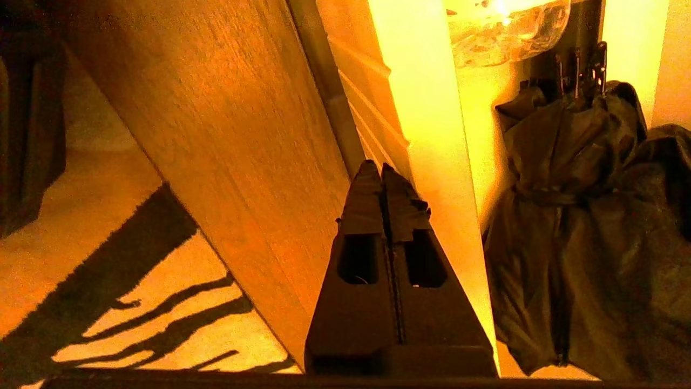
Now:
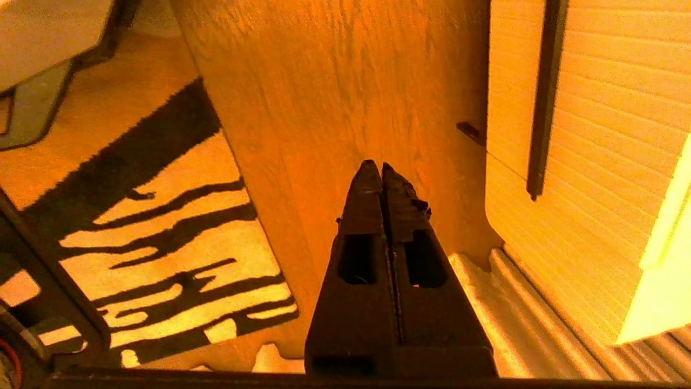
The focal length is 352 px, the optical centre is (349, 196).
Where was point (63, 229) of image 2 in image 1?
[53, 346]
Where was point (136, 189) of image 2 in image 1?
[120, 299]
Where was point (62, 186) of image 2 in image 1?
[43, 307]
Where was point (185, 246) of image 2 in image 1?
[182, 345]
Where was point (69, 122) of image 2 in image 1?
[37, 247]
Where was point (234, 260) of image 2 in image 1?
[236, 352]
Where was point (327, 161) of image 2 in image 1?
[320, 243]
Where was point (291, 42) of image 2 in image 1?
[258, 132]
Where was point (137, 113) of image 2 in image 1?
[106, 228]
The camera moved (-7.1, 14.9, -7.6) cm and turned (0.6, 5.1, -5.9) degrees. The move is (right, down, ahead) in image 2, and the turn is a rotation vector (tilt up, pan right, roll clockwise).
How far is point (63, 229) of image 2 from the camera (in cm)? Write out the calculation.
In image 1: (53, 346)
Lens distortion: small
Corrected for the turn = (53, 346) rotated by (-0.6, -5.1, 5.9) degrees = (-22, 328)
Shift in y = 328 - 229 = 99 px
Pixels from centre = 328 - 196 = 132 px
Depth = (focal length · move down - pixels from centre · move ahead) / shift = (352 · 14.9 - 132 · (-7.6)) / 99 = (5244.8 - (-1003.2)) / 99 = 6248 / 99 = 63.1 cm
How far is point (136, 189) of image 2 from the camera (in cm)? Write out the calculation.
In image 1: (120, 299)
Lens distortion: small
Corrected for the turn = (120, 299) rotated by (-0.6, -5.1, 5.9) degrees = (61, 283)
Shift in y = 283 - 189 = 94 px
Pixels from centre = 283 - 196 = 87 px
Depth = (focal length · move down - pixels from centre · move ahead) / shift = (352 · 14.9 - 87 · (-7.6)) / 94 = (5244.8 - (-661.2)) / 94 = 5906 / 94 = 62.8 cm
